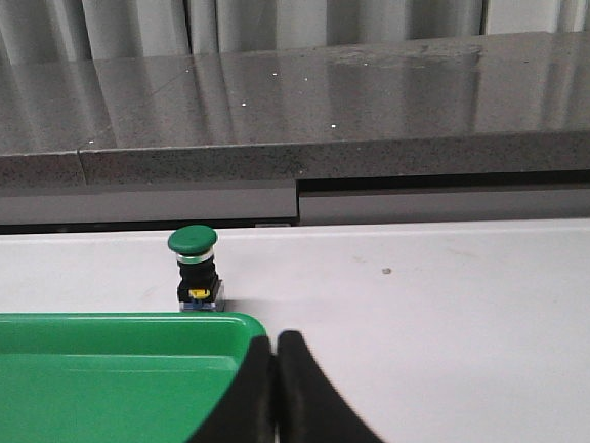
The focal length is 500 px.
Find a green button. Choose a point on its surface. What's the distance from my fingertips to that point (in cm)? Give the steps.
Where the fingertips would meet: at (284, 372), depth ≈ 11.7 cm
Green button: at (191, 240), depth ≈ 38.3 cm
Ahead = object depth − fingertip depth = 38.3 − 11.7 = 26.6 cm
Right of the fingertips ≈ -6.4 cm
Down from the fingertips ≈ -2.7 cm
Total distance = √(ahead² + right² + down²) = √(26.6² + (-6.4)² + (-2.7)²) = 27.5 cm
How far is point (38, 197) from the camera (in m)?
0.56
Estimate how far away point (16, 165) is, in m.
0.54
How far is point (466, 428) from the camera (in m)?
0.31
